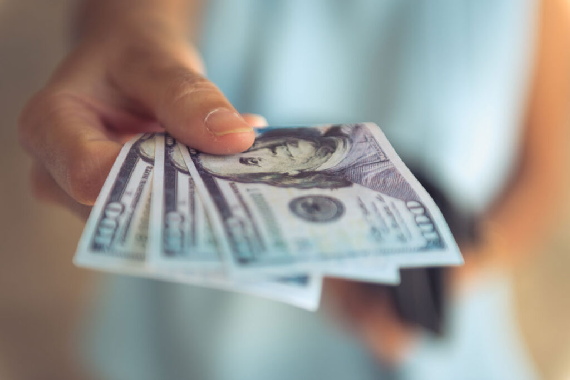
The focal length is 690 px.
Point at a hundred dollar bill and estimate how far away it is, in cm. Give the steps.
Pixel: (322, 203)
Edge pixels: (196, 185), (447, 226)
Apparent size = √((447 - 196)² + (226 - 185)²) = 254 px
Physical size ≈ 6.8 cm
Distance from the camera = focal length × physical size / apparent size = 690 × 6.8 / 254 = 18.5 cm
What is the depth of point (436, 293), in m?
0.27
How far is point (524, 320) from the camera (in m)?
0.27
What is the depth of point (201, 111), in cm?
19.6
